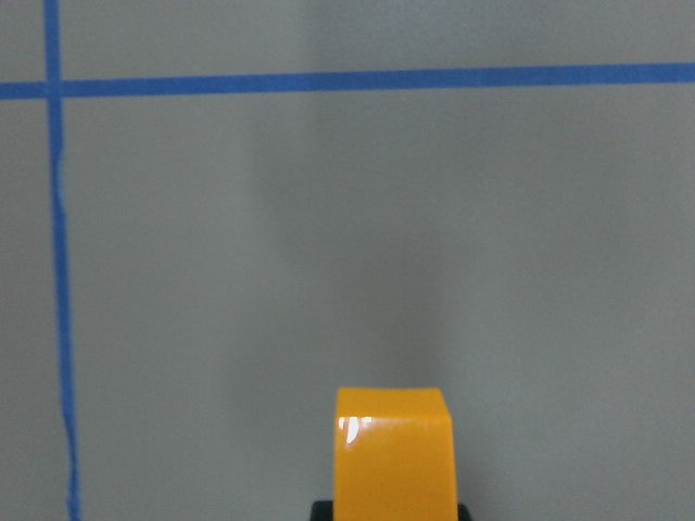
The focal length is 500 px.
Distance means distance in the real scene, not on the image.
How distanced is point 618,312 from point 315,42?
21.8 cm

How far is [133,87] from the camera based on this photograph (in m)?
0.290

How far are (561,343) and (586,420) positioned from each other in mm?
45

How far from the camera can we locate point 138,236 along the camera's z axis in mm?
297

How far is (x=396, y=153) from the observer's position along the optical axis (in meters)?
0.274

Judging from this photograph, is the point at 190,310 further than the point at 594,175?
Yes

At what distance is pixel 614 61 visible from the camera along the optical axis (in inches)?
10.09

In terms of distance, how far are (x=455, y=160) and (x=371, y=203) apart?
51mm

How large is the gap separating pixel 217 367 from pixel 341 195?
4.92 inches

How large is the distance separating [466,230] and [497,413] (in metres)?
0.103

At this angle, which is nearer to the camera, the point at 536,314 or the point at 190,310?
the point at 536,314

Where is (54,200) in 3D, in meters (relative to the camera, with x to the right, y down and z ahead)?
(-0.177, -0.035, 0.302)

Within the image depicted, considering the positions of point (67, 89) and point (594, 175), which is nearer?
point (594, 175)

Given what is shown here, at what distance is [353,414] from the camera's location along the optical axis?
0.138 m

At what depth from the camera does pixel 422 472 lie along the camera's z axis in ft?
0.429

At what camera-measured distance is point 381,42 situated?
27.0 centimetres

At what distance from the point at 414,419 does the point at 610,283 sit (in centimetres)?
18.1

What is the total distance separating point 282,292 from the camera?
289 millimetres

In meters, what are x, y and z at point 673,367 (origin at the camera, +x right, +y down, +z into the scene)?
(0.173, 0.058, 0.266)

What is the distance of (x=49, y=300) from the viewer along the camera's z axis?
0.307 m

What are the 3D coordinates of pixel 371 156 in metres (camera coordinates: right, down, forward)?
(0.013, -0.056, 0.276)
